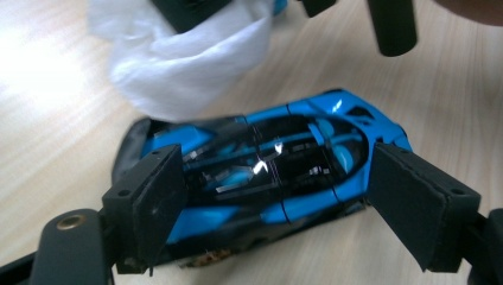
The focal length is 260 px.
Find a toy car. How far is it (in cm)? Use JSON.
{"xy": [277, 162], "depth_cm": 11.2}
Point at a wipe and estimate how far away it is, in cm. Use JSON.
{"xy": [173, 70], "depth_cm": 12.1}
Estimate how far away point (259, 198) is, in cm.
10.7
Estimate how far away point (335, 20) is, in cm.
24.8
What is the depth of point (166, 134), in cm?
10.8
